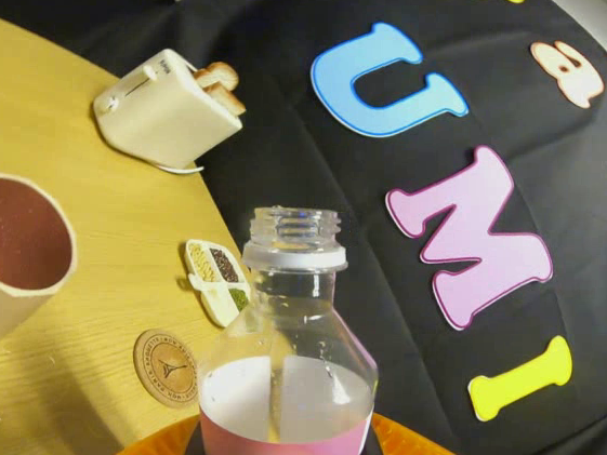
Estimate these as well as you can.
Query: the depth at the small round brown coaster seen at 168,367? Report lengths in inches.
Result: about 11.8 inches
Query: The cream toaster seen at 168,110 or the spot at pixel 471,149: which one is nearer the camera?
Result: the cream toaster seen at 168,110
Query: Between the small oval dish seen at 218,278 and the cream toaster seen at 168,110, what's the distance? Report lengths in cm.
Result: about 28.2 centimeters
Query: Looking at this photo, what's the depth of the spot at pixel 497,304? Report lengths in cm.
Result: about 66.9 centimeters
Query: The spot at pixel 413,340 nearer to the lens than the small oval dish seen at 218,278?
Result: no
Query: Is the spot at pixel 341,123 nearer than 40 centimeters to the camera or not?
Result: no
